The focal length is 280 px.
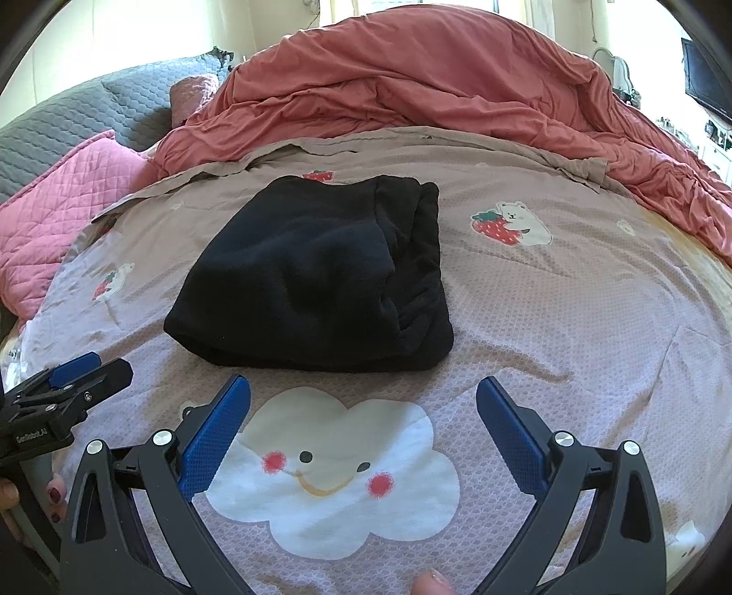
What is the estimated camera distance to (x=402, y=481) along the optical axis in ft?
0.393

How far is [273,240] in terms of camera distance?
194 mm

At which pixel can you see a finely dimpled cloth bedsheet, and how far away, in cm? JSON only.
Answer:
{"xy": [572, 321], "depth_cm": 18.0}

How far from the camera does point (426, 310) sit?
0.168 metres

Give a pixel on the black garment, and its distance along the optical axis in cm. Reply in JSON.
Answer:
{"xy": [316, 279], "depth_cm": 16.8}

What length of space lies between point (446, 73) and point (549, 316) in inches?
22.46

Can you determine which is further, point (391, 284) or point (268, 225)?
point (268, 225)

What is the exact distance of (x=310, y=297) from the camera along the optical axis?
0.165m

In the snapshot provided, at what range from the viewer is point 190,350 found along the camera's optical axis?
19.1 centimetres

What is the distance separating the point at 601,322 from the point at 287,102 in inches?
27.47

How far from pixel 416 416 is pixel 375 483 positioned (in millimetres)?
46

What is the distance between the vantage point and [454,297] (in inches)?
8.37

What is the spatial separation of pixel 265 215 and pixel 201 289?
92mm

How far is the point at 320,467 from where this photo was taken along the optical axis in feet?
0.441

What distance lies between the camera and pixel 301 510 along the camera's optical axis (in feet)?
0.373

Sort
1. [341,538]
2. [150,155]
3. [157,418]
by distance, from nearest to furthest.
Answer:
[341,538]
[157,418]
[150,155]

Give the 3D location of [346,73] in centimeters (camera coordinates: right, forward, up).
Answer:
(-3.7, 45.9, 49.4)

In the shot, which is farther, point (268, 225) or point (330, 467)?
point (268, 225)

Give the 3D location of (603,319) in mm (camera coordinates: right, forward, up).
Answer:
(206, 175, -15)
